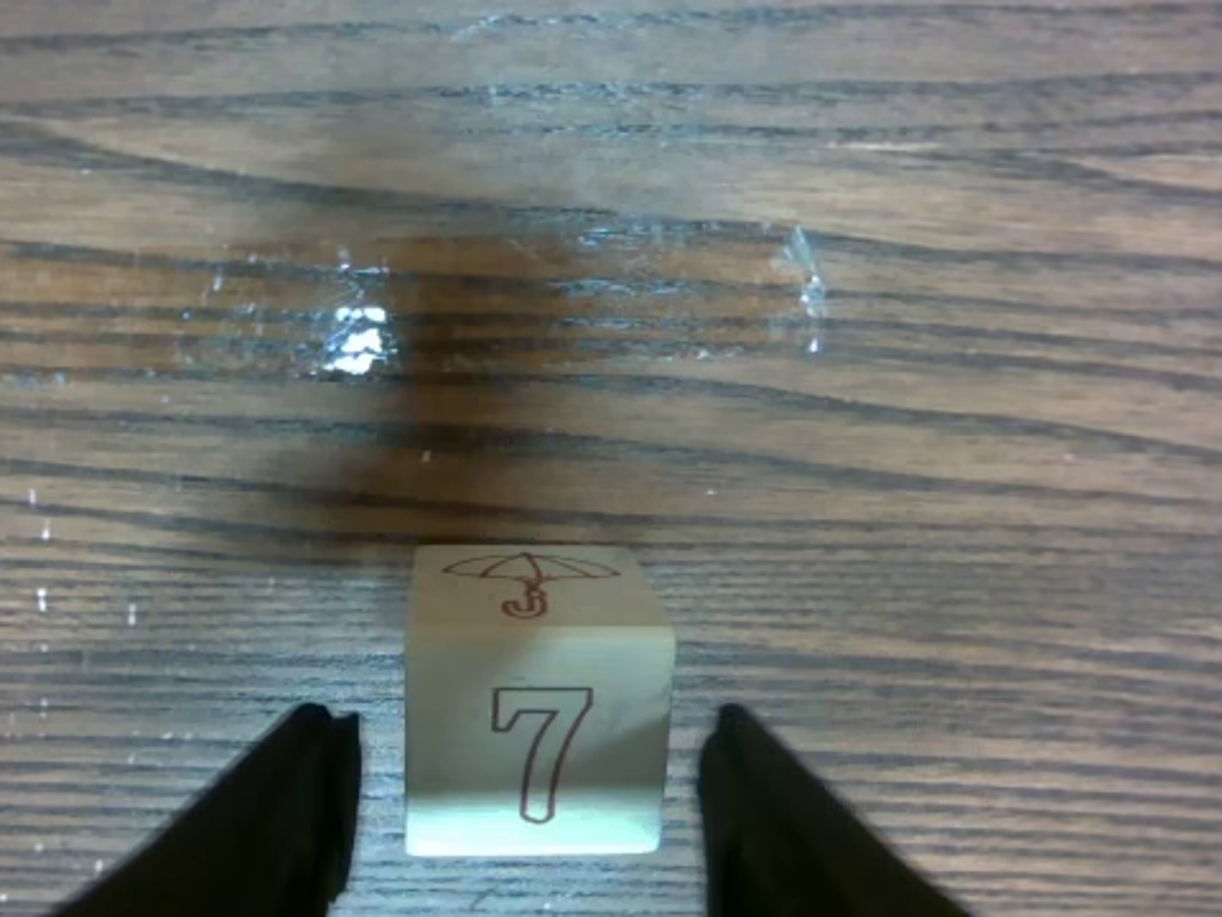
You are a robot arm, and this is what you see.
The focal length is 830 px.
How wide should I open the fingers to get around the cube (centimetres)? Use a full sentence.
Side to side, the width of the cube is about 2.9 cm.
